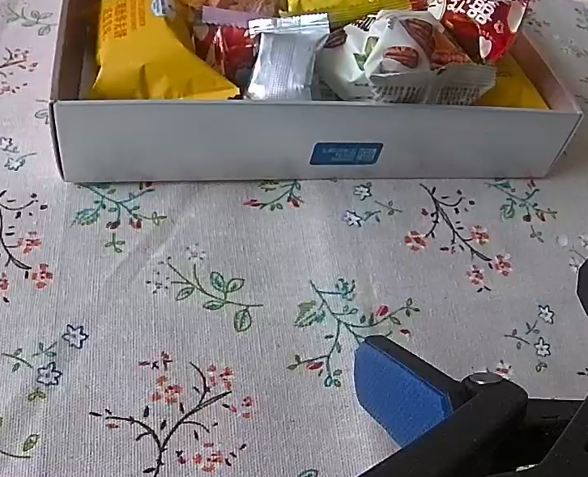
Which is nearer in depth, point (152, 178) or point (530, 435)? Point (530, 435) is nearer the lens.
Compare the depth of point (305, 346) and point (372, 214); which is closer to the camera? That's point (305, 346).
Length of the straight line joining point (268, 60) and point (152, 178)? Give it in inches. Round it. approx 3 inches
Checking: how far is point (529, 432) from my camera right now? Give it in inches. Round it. Around 4 inches.
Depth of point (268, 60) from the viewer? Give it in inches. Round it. 10 inches from the camera.
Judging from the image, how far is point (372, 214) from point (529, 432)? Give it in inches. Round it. My estimate is 7 inches.
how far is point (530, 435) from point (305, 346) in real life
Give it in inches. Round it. 6 inches or so.
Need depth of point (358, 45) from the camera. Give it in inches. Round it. Depth: 10 inches.
